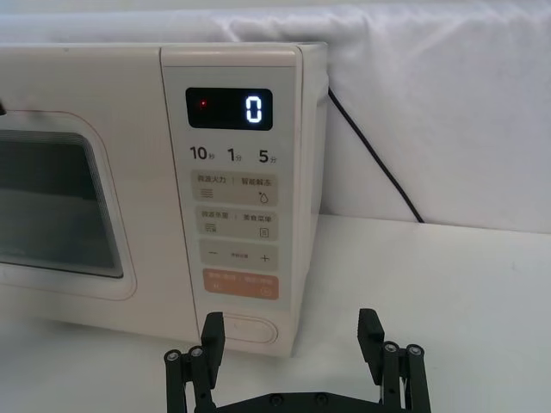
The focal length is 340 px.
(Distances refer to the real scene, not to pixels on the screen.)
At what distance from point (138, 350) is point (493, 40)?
513mm

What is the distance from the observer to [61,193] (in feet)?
0.85

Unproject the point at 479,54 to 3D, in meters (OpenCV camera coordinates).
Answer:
(0.247, -0.186, 0.404)

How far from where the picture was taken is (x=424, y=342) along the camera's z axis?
12.69 inches

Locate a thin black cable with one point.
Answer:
(375,157)

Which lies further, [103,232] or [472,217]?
[472,217]

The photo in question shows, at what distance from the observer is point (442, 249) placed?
45.9cm

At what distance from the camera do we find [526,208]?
47.7 cm

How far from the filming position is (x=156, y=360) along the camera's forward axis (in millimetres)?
302

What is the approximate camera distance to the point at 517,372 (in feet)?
0.96

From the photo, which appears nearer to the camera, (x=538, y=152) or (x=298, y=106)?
(x=298, y=106)

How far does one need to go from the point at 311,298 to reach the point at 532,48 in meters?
0.39

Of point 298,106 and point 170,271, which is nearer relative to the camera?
point 298,106

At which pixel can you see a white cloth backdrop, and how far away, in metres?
(448, 113), 0.442 metres

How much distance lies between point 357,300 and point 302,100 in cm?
25.4

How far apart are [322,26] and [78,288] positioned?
0.40 m

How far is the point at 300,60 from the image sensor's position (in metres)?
0.18

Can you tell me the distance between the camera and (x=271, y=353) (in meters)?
0.29

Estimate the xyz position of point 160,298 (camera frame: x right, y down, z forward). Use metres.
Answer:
(-0.095, 0.075, 0.282)
